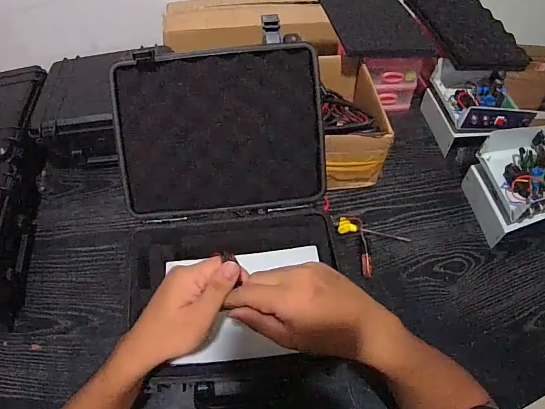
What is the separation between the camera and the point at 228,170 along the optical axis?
0.52 metres

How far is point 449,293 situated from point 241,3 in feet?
2.99

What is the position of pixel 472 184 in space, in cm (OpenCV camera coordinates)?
(37.3, -2.6, 66.2)

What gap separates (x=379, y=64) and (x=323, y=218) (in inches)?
14.28

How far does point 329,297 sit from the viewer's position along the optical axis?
1.058ft

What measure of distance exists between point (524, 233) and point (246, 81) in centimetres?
57.3

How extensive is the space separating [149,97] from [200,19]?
580 mm

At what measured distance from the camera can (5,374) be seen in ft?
1.52

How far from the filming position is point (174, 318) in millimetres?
337

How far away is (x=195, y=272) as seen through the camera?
14.16 inches

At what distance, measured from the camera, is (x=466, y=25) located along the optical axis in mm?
708

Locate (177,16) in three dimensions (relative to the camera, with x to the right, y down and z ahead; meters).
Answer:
(-0.253, -0.513, 0.967)

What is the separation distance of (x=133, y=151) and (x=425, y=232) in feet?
1.60

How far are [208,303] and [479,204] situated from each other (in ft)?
1.76

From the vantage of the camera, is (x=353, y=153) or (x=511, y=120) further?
(x=511, y=120)

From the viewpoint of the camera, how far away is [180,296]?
1.133 ft

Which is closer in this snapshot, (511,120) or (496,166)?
(496,166)

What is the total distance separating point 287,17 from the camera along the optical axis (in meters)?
1.01

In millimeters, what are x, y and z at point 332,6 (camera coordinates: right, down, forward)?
(134, -394, 721)

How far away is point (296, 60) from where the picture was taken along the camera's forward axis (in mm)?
495
